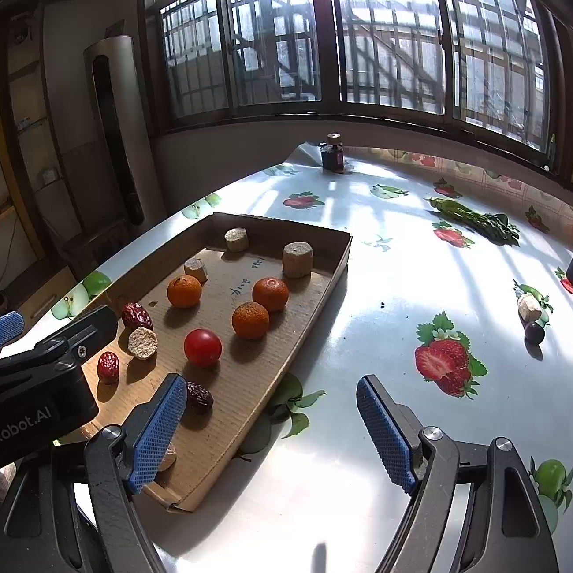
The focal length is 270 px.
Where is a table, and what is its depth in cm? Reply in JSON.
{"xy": [385, 273], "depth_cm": 28.7}
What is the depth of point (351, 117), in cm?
102.4
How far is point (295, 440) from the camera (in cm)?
16.5
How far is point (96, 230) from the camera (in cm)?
128.5
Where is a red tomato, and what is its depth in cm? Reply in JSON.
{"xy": [203, 347], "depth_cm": 19.7}
